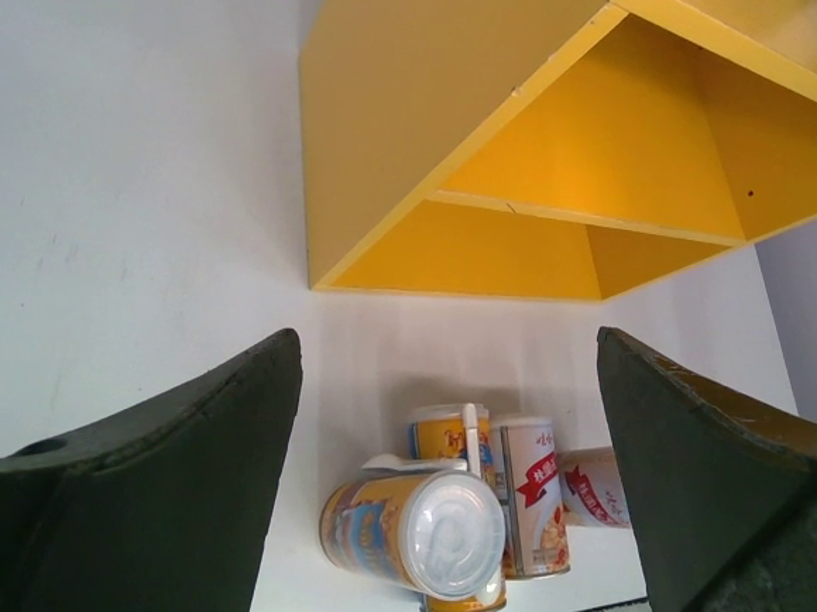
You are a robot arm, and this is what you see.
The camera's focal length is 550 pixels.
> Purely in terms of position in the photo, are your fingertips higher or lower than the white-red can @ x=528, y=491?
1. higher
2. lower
1. higher
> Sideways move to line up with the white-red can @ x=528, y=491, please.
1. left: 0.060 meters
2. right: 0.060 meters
2. right: 0.060 meters
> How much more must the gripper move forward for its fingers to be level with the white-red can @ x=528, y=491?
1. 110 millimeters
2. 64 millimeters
2. 64 millimeters
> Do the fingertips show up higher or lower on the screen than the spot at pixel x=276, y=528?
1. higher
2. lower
1. higher
